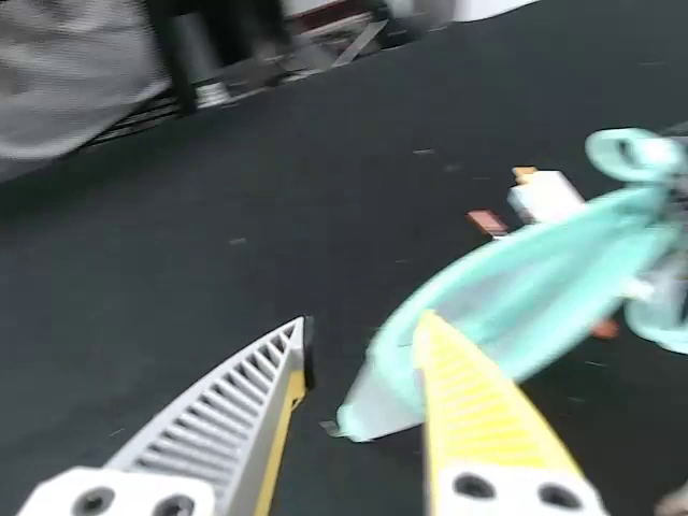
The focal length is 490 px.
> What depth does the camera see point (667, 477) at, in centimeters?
30.9
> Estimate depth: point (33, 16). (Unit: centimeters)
57.4
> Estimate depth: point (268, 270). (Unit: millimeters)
417
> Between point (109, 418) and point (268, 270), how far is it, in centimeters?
16.3
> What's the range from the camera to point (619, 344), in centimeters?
35.7
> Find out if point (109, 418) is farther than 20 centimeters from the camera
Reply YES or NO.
YES.
